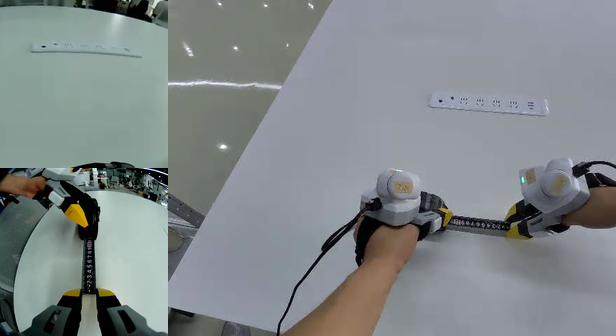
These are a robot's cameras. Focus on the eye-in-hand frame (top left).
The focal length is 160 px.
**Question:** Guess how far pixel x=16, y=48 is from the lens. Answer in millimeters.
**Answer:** Somewhere near 339 mm.

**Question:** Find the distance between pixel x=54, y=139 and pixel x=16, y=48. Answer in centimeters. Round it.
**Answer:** About 24 cm apart.

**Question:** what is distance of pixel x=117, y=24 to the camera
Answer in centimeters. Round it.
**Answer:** Somewhere near 67 cm.

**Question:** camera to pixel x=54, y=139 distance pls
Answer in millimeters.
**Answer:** It's about 181 mm away.

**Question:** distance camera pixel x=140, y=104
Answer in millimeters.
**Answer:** Maybe 261 mm.

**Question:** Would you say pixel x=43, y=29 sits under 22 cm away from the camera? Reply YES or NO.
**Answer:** NO.

